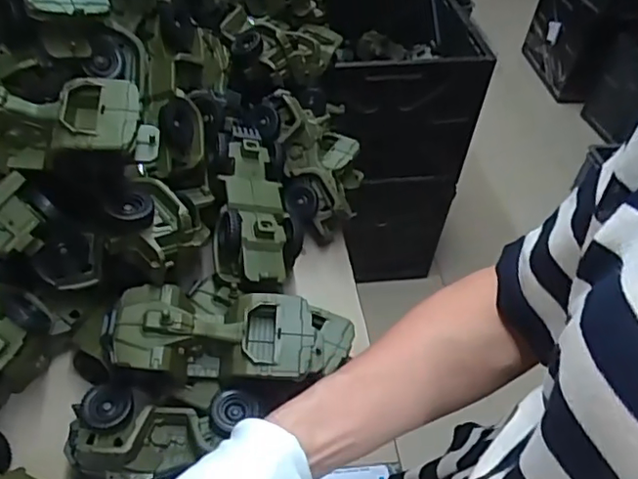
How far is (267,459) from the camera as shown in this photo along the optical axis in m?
0.305

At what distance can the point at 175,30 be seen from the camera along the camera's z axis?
61.9cm

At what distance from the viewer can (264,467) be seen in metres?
0.301

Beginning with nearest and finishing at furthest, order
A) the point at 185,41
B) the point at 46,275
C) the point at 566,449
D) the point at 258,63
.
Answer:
the point at 566,449
the point at 46,275
the point at 185,41
the point at 258,63

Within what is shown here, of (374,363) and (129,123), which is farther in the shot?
(129,123)

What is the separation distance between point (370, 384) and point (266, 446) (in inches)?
3.15

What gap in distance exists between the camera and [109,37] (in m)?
0.553

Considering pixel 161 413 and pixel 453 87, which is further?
pixel 453 87

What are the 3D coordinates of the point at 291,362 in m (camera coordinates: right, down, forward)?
(-0.024, 0.105, 0.489)

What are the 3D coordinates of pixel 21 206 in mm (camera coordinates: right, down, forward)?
(-250, -28, 472)

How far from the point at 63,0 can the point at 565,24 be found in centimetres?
214.0

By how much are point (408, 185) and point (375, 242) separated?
0.181 metres

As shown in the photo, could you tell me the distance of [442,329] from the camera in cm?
38.2

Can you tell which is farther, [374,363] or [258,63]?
[258,63]

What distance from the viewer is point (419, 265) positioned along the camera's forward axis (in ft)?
5.275

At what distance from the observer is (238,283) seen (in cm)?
57.6

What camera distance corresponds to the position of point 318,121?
73.7 centimetres

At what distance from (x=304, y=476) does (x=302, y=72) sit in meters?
0.625

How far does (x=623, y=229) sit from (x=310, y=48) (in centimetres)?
65.0

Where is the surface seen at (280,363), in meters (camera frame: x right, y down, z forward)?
(-0.033, 0.106, 0.488)

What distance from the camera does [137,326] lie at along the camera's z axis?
0.481 metres

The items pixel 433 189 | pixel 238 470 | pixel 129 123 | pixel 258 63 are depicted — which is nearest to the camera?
pixel 238 470

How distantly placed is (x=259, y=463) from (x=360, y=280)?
1287mm
